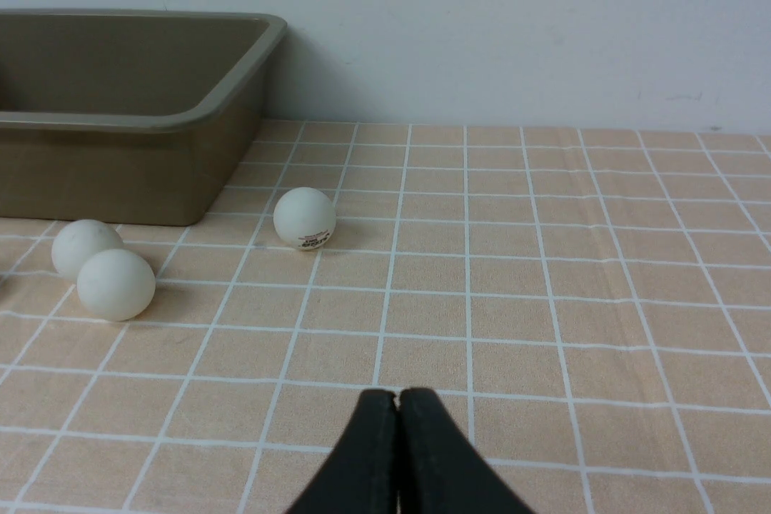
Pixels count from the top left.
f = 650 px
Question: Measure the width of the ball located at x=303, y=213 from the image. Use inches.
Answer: 1.5 inches

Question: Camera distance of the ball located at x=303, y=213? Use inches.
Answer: 15.7 inches

